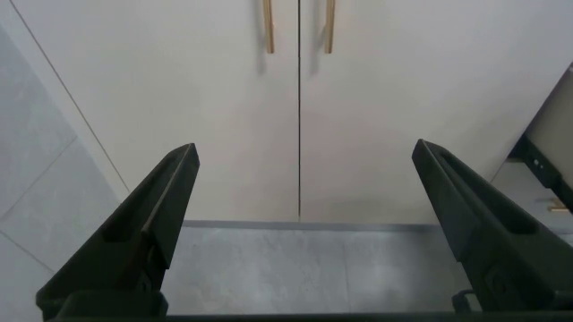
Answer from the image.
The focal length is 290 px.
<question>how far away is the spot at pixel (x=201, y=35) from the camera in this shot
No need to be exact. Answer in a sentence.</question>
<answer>The spot at pixel (x=201, y=35) sits 42 centimetres from the camera.</answer>
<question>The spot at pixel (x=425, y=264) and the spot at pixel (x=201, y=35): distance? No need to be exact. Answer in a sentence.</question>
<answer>The distance from the spot at pixel (x=425, y=264) to the spot at pixel (x=201, y=35) is 80 centimetres.</answer>
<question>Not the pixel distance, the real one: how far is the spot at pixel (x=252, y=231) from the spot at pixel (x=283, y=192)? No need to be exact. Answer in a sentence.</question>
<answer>From the spot at pixel (x=252, y=231) to the spot at pixel (x=283, y=192) it is 29 centimetres.</answer>
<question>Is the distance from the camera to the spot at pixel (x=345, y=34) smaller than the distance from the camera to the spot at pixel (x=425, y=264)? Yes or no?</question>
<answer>yes</answer>
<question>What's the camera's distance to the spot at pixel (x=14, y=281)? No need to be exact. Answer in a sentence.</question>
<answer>The estimated depth of the spot at pixel (x=14, y=281) from the camera is 45 centimetres.</answer>
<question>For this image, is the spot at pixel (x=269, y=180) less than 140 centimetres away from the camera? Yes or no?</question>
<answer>yes</answer>
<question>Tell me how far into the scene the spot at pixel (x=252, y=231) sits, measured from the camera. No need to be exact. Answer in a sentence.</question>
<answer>The camera is separated from the spot at pixel (x=252, y=231) by 92 centimetres.</answer>
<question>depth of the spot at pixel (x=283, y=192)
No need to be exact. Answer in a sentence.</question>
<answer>From where the picture was taken, the spot at pixel (x=283, y=192) is about 69 centimetres away.</answer>
